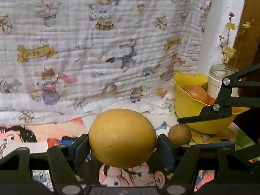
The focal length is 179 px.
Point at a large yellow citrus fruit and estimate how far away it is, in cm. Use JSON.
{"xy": [122, 138], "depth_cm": 13.5}
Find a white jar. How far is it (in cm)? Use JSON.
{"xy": [218, 79], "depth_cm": 36.3}
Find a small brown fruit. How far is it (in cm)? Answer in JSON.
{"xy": [180, 133], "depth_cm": 18.2}
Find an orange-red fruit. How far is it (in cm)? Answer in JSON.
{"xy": [195, 93], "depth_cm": 39.0}
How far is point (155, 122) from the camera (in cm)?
43.1
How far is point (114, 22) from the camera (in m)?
0.322
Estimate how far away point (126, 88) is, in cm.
42.3
